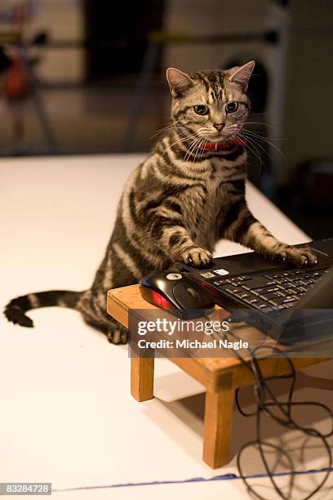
the black computer mouse at [175, 292] breadth	0.2 feet
the black computer mouse at [175, 292] end-to-end length	0.3 feet
distance camera to the black computer mouse at [175, 292]	4.7 feet
